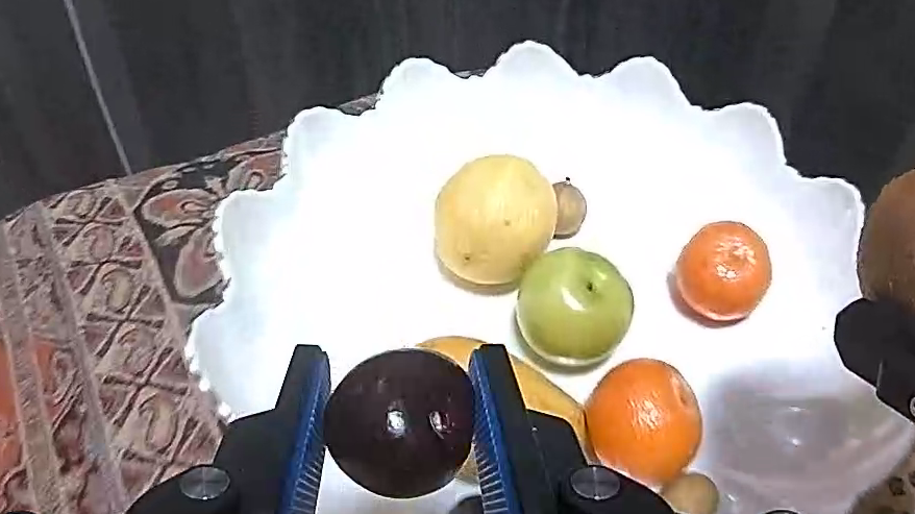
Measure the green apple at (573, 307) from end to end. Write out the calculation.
Actual size ~ 4.7 cm
Endpoints: (555, 366), (591, 253)
Size in pixels = sqrt((591 - 555)**2 + (366 - 253)**2) = 119 px
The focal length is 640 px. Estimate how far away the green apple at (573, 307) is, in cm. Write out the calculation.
Distance = focal length * actual size / size in pixels = 640 * 4.7 / 119 = 25.3 cm
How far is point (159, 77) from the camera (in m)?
0.438
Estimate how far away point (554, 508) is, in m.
0.076
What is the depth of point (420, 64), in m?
0.314
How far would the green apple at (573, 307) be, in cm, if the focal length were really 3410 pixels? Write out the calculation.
Distance = focal length * actual size / size in pixels = 3410 * 4.7 / 119 = 134.7 cm
